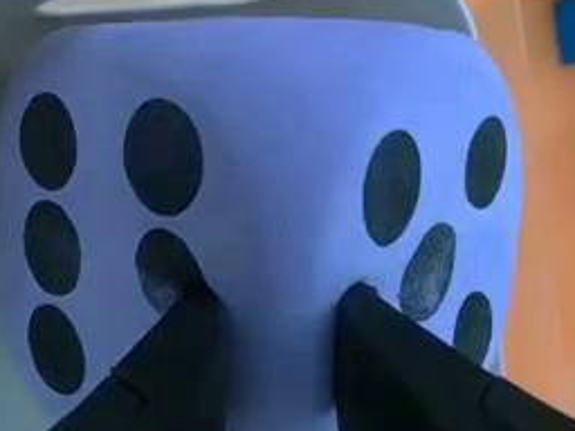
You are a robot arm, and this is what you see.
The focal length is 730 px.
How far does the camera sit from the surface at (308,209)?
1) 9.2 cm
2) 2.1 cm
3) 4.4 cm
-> 1) 9.2 cm
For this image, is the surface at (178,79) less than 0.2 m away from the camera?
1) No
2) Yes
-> 2) Yes
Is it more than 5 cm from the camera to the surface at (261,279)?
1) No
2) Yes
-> 2) Yes
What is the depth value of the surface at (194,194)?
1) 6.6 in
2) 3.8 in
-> 2) 3.8 in
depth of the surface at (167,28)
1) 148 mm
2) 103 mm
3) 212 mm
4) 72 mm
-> 2) 103 mm
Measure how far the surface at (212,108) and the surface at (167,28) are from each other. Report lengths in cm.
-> 1.9 cm
